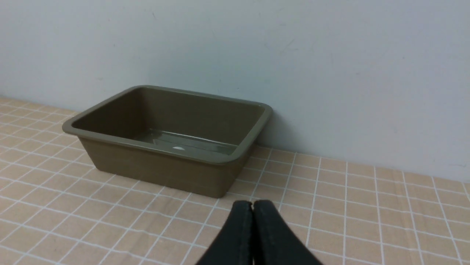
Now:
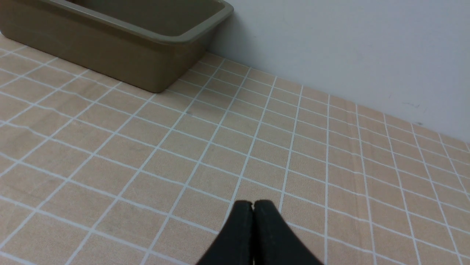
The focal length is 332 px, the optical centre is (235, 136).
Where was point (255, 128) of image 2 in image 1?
[309, 217]
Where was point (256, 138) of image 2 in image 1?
[311, 228]
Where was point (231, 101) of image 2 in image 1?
[284, 192]
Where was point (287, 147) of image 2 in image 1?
[341, 232]
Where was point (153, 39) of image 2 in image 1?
[212, 162]
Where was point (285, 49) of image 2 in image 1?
[324, 132]
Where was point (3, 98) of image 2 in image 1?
[106, 228]
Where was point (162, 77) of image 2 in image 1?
[222, 185]
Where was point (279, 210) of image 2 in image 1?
out of view
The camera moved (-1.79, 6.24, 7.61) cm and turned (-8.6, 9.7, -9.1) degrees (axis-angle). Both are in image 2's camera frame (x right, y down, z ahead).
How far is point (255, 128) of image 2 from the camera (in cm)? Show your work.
In image 1: (309, 217)
Lens distortion: small
Corrected for the turn = (309, 217) rotated by (8.6, -9.7, 9.1) degrees = (241, 170)
Shift in y = 170 - 128 = 42 px
Pixels from centre = 170 - 136 = 34 px
Depth = (focal length * move down - pixels from centre * move ahead) / shift = (332 * 6.24 - 34 * 7.61) / 42 = (2071.68 - 258.74) / 42 = 1812.94 / 42 = 43.2 cm
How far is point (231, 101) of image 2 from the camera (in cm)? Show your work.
In image 1: (284, 192)
Lens distortion: small
Corrected for the turn = (284, 192) rotated by (8.6, -9.7, 9.1) degrees = (222, 144)
Shift in y = 144 - 101 = 43 px
Pixels from centre = 144 - 136 = 8 px
Depth = (focal length * move down - pixels from centre * move ahead) / shift = (332 * 6.24 - 8 * 7.61) / 43 = (2071.68 - 60.88) / 43 = 2010.8 / 43 = 46.8 cm
